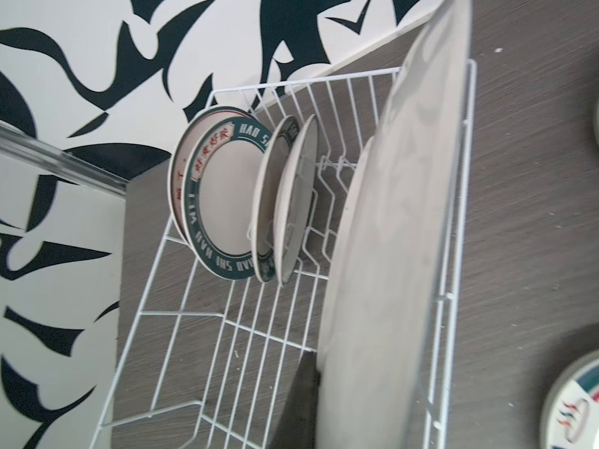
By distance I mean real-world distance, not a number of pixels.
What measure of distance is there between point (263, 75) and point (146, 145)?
0.29 m

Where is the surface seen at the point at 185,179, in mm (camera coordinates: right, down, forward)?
(-116, -44, 289)

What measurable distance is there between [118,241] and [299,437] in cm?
70.2

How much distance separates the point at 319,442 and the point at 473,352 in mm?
282

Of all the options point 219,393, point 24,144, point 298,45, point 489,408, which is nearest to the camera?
point 489,408

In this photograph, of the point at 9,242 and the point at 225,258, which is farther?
the point at 9,242

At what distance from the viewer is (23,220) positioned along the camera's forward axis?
51.0 cm

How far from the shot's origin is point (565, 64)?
29.6 cm

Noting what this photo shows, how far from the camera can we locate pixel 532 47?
0.32 meters

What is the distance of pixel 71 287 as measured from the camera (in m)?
0.54

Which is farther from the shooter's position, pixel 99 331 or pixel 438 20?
pixel 99 331

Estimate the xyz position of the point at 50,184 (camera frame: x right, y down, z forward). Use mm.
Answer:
(-475, -74, 563)

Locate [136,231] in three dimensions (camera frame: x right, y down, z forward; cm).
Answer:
(-31.9, 1.2, 56.4)

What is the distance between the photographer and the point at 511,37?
334 mm

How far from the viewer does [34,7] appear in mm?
363

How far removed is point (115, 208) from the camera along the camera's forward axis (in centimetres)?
66.0

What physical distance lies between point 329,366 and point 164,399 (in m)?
0.46

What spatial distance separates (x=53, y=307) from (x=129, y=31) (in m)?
0.45

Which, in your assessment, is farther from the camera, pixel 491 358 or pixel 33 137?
pixel 33 137

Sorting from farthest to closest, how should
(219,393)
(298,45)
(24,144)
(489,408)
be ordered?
1. (24,144)
2. (298,45)
3. (219,393)
4. (489,408)

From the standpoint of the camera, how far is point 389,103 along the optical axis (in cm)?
7.7

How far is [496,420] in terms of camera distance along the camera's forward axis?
245mm

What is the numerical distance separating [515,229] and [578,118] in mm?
144
